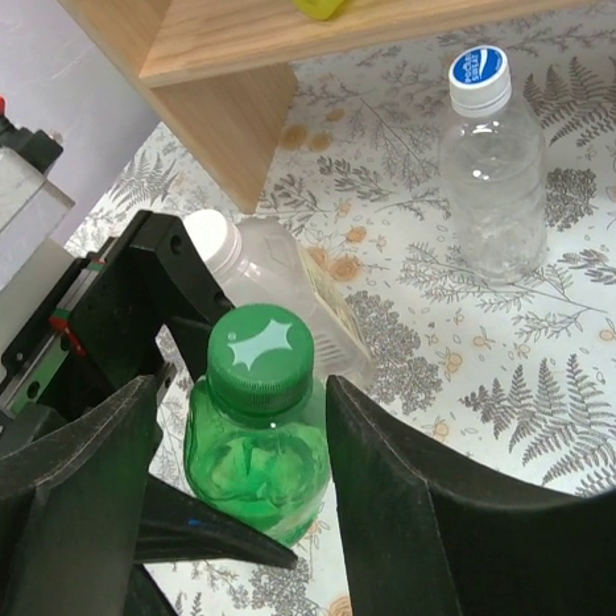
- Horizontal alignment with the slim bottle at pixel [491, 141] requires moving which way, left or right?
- I'm going with right.
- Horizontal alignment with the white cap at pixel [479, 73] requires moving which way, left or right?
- I'm going with right.
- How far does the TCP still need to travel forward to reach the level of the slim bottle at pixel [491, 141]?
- 19.2 cm ahead.
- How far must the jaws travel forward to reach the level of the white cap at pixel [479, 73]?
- 19.8 cm.
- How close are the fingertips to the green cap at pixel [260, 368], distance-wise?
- Around 1.5 cm, I'd say.
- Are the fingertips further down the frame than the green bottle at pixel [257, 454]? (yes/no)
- No.
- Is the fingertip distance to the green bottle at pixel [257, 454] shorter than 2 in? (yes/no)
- Yes
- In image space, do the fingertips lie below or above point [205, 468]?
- In the 2D image, the fingertips are above point [205, 468].
